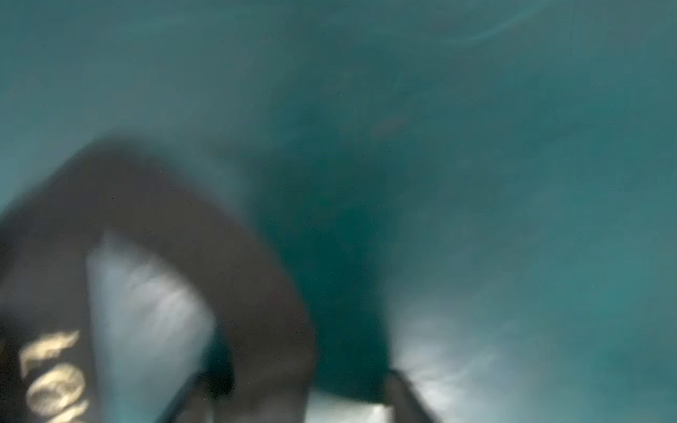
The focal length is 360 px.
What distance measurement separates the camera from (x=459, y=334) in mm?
99

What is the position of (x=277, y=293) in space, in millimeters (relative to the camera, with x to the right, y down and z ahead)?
(-16, 19, 89)

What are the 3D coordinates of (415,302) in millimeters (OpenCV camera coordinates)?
(19, 22, 96)

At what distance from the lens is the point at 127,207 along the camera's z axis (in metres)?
0.080

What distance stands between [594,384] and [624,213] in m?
0.044

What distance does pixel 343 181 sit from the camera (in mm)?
88

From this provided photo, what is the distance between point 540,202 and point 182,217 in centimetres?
8.7

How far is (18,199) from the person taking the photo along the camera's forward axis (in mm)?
81

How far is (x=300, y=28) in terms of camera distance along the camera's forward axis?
3.14 inches

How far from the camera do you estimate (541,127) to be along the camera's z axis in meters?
0.090

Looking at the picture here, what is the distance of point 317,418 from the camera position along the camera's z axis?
10.0cm

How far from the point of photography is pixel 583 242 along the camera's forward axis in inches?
3.84

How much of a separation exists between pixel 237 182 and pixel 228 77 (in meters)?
0.023

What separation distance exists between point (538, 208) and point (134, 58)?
10.3cm

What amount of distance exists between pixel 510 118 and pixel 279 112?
0.180ft

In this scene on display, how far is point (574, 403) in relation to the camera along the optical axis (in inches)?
4.22

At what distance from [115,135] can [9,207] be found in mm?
33

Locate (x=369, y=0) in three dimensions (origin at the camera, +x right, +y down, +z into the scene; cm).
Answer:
(0.7, -4.5, 8.0)
